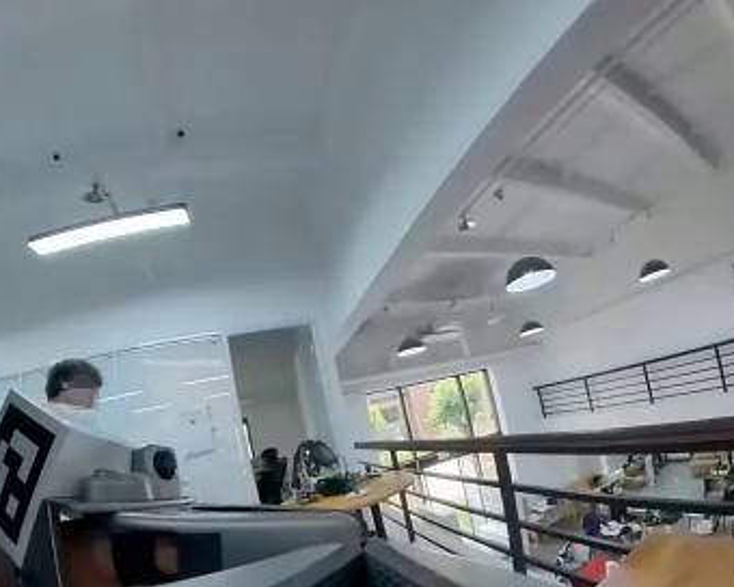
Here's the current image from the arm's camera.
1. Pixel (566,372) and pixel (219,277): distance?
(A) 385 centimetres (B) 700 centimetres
(B) 700 centimetres
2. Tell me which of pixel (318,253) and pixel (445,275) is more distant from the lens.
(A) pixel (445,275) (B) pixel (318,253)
(A) pixel (445,275)
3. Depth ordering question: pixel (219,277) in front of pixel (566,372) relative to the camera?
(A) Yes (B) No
(A) Yes
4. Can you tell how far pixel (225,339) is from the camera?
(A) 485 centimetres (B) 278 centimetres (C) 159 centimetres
(B) 278 centimetres
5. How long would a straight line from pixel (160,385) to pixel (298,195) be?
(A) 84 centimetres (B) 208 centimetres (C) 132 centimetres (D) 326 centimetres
(B) 208 centimetres
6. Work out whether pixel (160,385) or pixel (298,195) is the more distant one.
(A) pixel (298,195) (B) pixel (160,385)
(A) pixel (298,195)
